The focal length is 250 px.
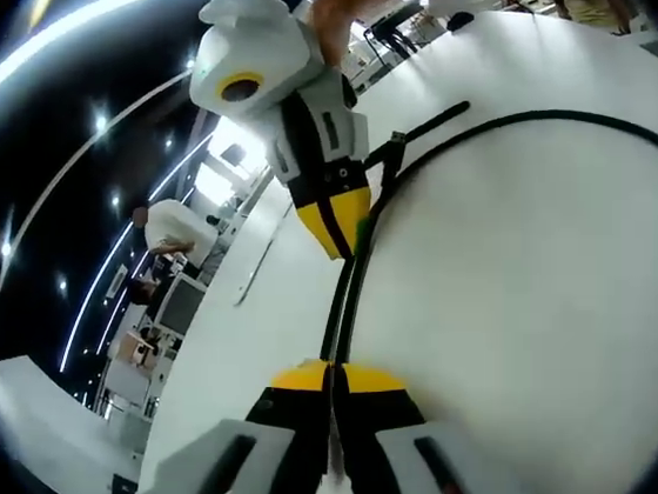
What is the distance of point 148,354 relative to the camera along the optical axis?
2029 mm

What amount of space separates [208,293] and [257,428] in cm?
78.7

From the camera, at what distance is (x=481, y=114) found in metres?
0.15

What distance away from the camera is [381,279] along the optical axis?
0.486 ft

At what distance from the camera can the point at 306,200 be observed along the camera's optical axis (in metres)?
0.17

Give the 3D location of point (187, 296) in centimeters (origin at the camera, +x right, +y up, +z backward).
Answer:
(-94.6, -33.5, -143.7)

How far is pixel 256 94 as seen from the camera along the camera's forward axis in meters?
0.12

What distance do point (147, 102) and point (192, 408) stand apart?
12.137 ft

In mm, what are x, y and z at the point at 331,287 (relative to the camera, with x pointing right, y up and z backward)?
(2, -31, -186)

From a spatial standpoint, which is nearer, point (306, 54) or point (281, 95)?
point (306, 54)

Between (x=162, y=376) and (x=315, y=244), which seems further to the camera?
(x=162, y=376)

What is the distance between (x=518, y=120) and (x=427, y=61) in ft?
1.37

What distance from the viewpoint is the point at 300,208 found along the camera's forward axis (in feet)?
0.57

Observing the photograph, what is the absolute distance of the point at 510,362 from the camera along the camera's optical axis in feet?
0.20

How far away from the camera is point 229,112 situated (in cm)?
13.4

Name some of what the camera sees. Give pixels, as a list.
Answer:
- white table [546, 307]

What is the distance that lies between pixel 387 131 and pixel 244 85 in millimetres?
233

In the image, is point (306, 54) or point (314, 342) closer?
point (306, 54)
